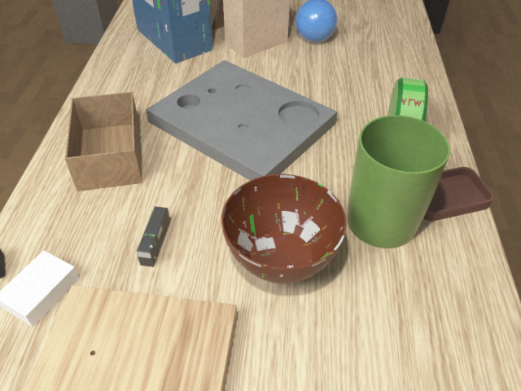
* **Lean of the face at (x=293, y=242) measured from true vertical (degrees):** 90
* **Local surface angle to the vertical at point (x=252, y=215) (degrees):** 28
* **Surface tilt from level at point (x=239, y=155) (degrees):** 0
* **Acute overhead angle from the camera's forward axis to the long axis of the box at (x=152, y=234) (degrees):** 8
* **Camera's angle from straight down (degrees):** 43
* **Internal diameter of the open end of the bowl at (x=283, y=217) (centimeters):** 11.5
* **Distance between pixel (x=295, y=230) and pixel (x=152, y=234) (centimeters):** 15.0
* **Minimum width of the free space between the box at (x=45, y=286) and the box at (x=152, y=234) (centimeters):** 6.0
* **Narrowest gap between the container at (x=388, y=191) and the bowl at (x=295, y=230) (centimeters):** 2.4
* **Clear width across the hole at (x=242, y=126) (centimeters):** 1.2
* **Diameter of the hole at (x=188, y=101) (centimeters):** 3.1
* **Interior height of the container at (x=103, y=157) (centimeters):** 5.0
